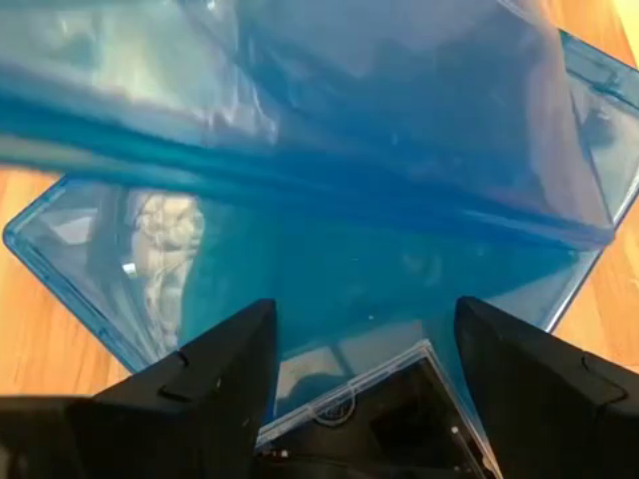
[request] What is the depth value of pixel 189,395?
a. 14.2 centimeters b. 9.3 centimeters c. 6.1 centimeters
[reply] c
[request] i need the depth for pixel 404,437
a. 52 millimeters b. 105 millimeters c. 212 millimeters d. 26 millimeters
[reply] b
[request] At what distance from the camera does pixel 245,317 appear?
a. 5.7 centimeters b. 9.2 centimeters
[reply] b
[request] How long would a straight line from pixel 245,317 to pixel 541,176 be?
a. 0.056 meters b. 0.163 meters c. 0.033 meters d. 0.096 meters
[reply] d
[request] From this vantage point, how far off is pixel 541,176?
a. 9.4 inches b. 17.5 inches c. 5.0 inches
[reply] c
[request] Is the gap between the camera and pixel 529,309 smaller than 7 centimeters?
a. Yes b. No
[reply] b
